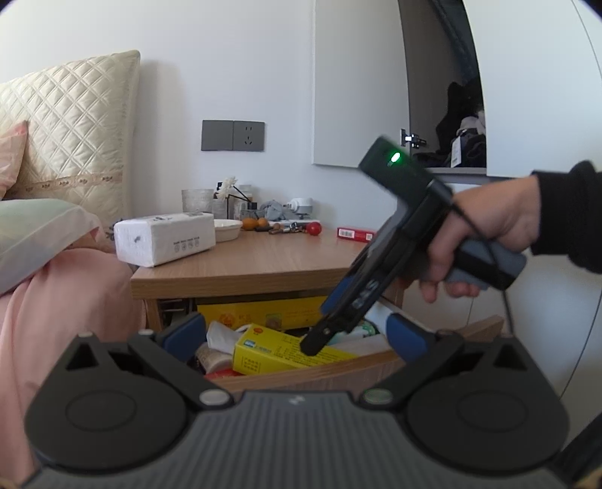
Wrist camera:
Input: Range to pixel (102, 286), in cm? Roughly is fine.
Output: 37
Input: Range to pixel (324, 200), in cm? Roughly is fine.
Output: 83
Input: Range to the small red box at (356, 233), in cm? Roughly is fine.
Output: 54
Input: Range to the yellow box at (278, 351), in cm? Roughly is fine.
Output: 29
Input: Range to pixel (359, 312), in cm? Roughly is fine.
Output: 20
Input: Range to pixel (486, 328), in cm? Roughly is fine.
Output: 24
